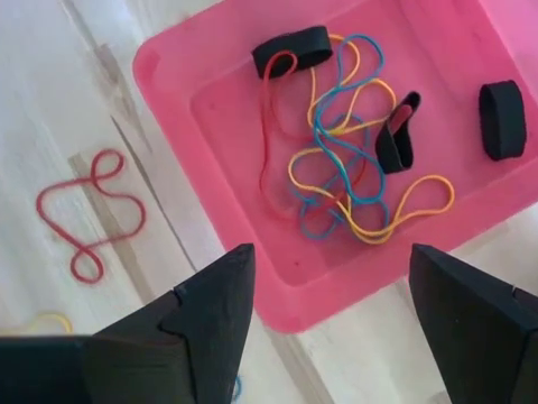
Measured from the fingertips, the pink bin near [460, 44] is 0.243 meters away.
